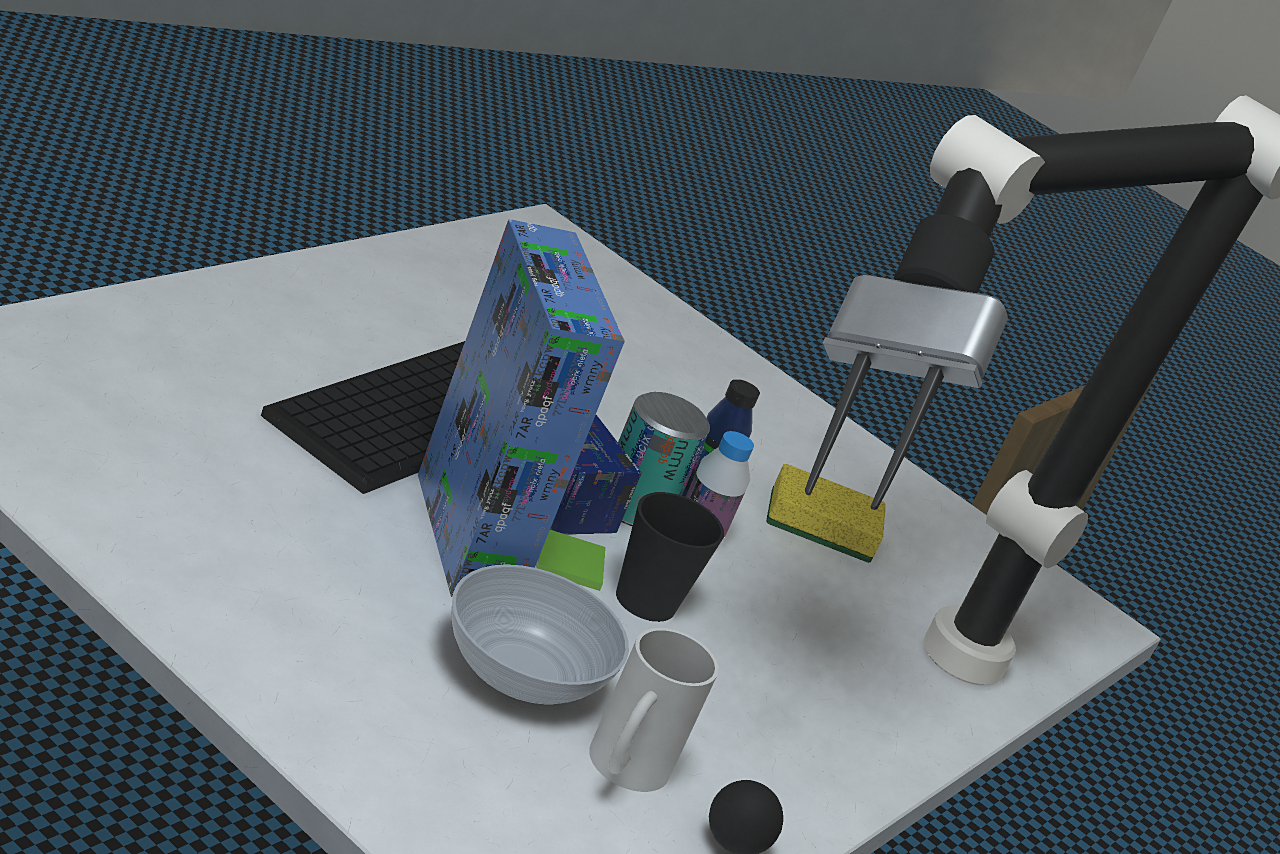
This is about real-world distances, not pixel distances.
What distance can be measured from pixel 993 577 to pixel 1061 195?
4.24m

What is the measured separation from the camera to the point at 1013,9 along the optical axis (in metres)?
6.40

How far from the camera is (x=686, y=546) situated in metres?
1.76

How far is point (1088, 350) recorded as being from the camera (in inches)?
198.59

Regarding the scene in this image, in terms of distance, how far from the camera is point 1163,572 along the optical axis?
4201 mm

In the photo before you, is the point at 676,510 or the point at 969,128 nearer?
the point at 969,128

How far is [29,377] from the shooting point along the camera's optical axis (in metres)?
1.80

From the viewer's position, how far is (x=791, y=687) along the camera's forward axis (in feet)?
5.91

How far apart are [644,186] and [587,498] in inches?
123.89

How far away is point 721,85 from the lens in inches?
225.61

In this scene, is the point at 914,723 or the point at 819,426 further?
the point at 819,426

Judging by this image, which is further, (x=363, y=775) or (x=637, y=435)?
(x=637, y=435)

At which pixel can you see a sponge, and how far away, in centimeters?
(826, 514), 200.9 centimeters

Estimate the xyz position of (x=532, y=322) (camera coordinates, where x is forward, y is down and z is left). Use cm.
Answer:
(165.6, -8.3, 8.5)

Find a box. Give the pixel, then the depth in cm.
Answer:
(518,402), 165.8 cm

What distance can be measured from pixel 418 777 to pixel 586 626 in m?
0.24

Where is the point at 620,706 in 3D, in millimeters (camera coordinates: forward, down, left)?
(1589, 213, 15)

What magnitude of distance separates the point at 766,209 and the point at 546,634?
11.356 feet

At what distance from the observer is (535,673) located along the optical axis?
1.69 m
